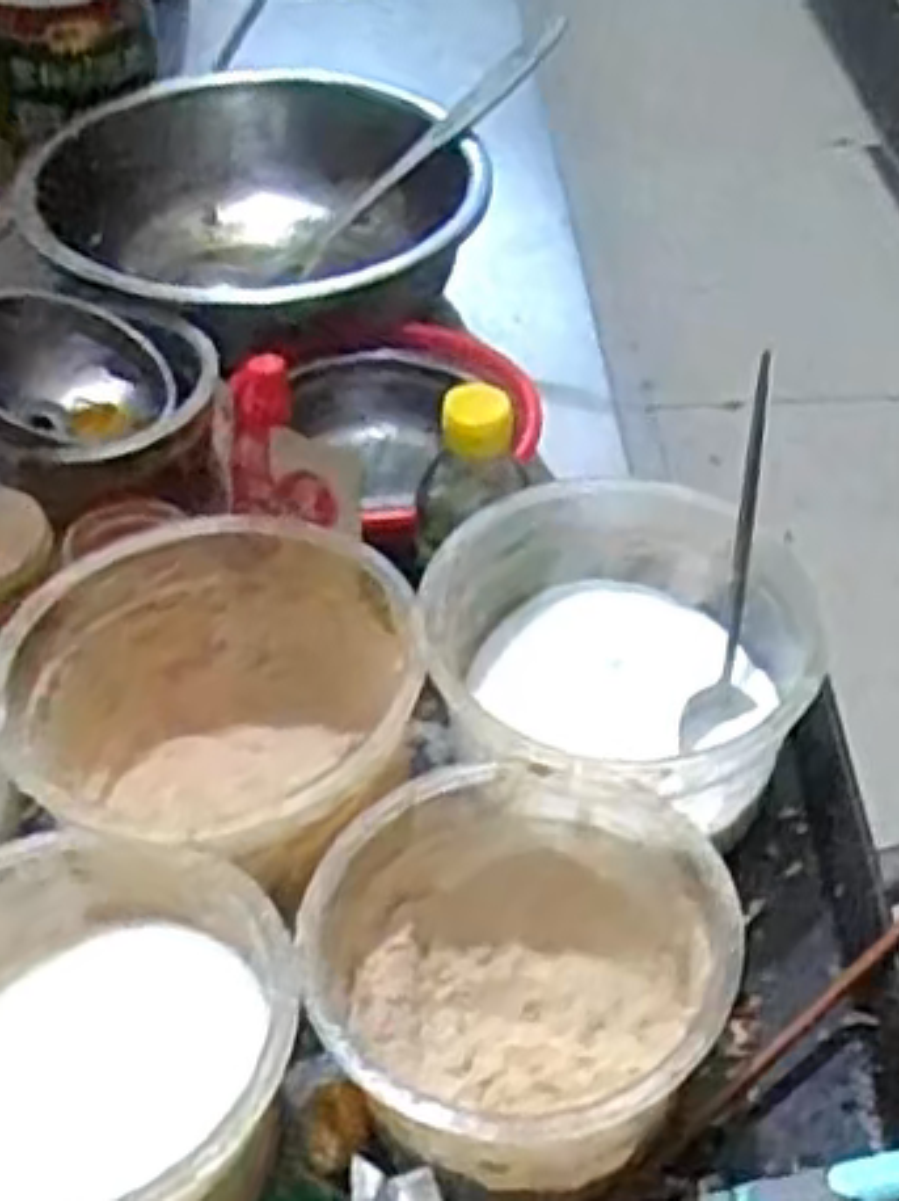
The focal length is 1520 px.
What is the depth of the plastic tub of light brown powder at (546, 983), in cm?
57.9
